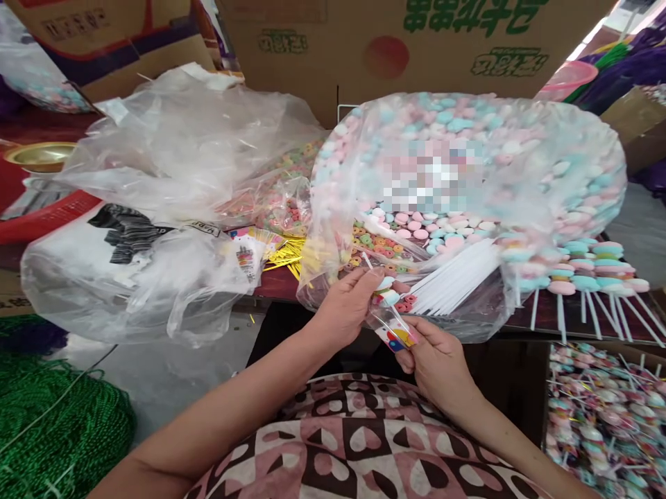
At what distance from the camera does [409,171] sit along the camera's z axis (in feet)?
1.256

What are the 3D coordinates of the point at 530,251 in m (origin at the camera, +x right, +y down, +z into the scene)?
(0.290, 0.003, 0.314)

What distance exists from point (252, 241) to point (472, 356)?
2.958ft

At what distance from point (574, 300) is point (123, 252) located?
0.698 metres

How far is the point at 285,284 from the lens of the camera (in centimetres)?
35.0

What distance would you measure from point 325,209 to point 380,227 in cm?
10.5

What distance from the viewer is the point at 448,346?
22.2cm

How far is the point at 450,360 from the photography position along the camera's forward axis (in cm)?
21.1

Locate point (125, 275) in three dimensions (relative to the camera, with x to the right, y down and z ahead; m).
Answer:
(-0.316, 0.052, 0.335)

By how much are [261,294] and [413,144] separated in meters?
0.424

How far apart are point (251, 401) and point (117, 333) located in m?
0.225

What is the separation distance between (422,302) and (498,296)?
0.125m

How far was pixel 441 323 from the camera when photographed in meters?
0.304

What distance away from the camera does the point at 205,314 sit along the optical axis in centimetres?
31.2

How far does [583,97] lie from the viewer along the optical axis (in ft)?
4.837

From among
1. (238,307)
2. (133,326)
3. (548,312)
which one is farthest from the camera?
(238,307)

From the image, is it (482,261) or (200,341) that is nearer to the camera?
(200,341)

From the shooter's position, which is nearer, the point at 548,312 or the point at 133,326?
the point at 133,326

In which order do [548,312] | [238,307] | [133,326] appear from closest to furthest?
[133,326] → [548,312] → [238,307]

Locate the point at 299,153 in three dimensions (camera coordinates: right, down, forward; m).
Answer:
(-0.070, -0.269, 0.458)

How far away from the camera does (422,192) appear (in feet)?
1.214

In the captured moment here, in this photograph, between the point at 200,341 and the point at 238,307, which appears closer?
the point at 200,341

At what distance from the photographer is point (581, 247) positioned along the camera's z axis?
0.329 m
